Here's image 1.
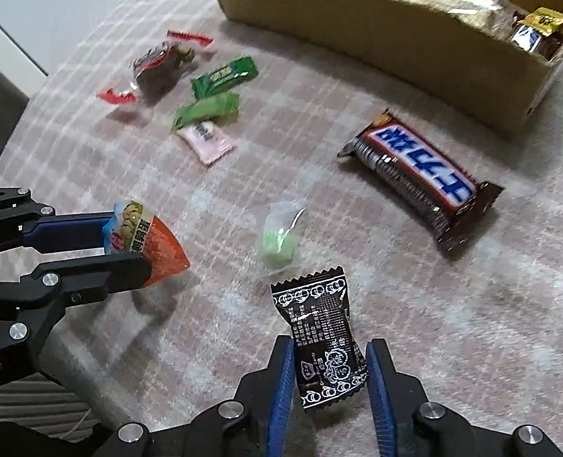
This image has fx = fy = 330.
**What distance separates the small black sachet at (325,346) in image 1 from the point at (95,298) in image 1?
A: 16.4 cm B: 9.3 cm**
B: 9.3 cm

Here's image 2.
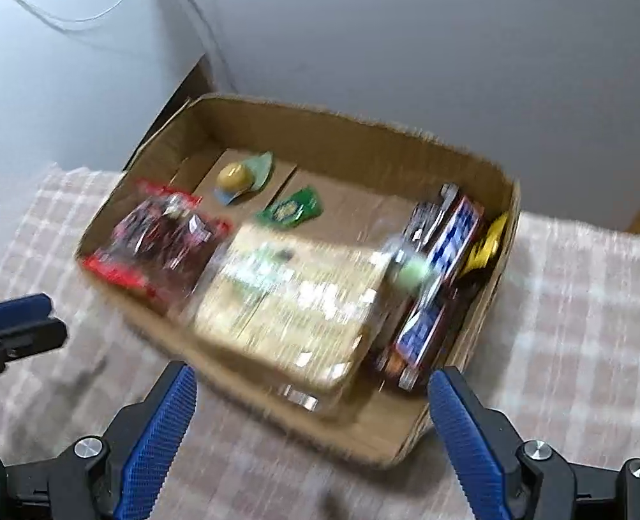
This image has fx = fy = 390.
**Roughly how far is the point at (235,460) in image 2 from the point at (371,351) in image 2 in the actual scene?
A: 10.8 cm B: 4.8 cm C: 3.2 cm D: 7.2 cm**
A: 10.8 cm

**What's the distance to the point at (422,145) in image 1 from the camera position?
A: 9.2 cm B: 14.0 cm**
B: 14.0 cm

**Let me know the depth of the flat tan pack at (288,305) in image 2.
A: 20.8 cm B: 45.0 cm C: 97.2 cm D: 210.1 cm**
A: 20.8 cm

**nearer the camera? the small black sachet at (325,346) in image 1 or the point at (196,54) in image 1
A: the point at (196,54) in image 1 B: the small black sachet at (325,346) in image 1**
B: the small black sachet at (325,346) in image 1

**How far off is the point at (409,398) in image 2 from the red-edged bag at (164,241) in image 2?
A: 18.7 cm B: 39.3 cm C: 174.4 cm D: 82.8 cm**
A: 18.7 cm

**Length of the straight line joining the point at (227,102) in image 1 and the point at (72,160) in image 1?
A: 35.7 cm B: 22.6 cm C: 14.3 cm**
C: 14.3 cm

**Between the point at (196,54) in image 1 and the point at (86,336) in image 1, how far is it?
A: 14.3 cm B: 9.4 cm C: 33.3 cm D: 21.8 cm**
D: 21.8 cm

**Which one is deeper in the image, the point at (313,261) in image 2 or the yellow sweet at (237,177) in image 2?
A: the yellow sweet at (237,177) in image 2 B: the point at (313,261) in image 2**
A: the yellow sweet at (237,177) in image 2

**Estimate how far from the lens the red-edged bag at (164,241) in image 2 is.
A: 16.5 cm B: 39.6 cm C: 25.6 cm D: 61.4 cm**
C: 25.6 cm

